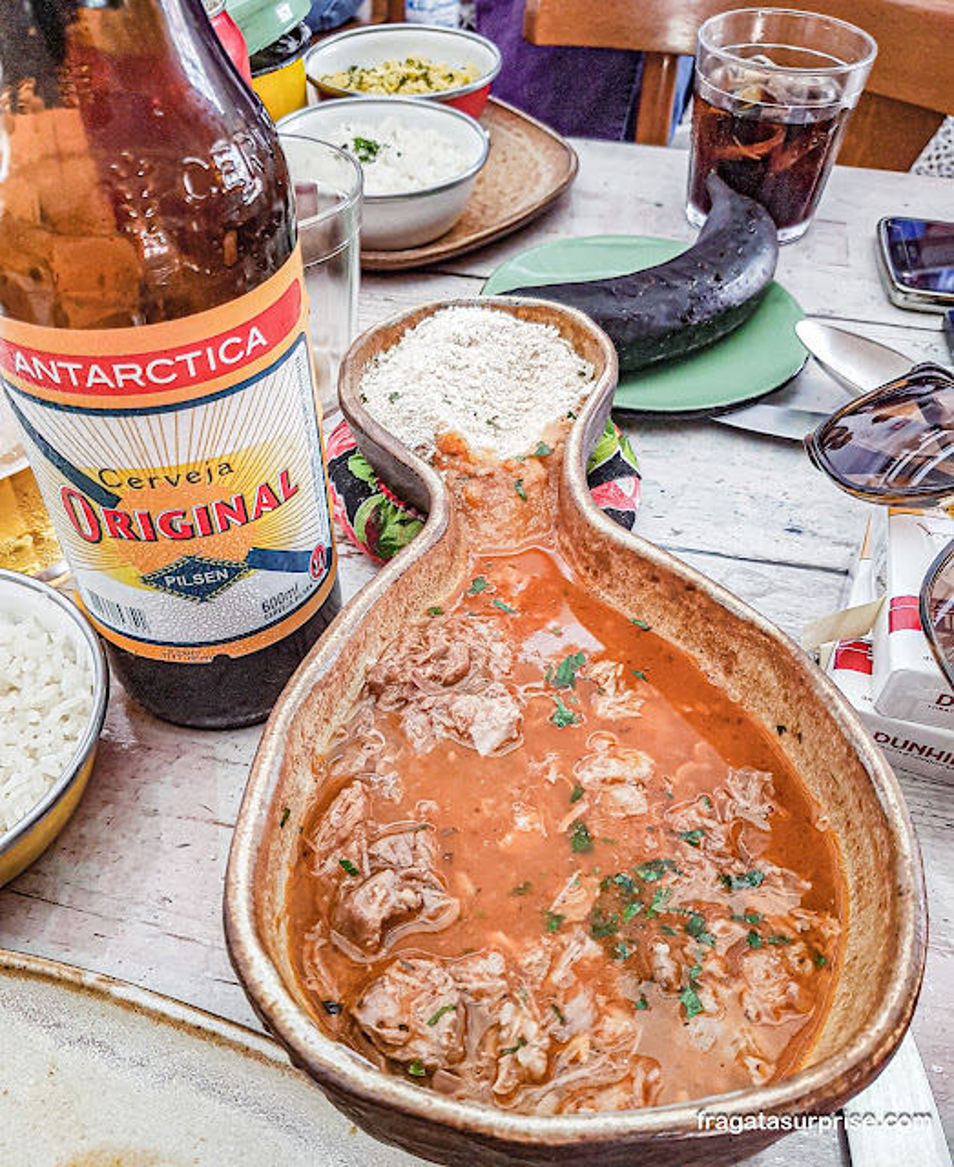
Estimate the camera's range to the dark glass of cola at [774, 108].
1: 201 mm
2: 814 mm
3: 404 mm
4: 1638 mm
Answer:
2
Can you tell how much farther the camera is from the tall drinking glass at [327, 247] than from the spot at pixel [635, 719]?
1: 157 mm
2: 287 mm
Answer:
1
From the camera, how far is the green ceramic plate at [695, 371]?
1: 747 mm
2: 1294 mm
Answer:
1
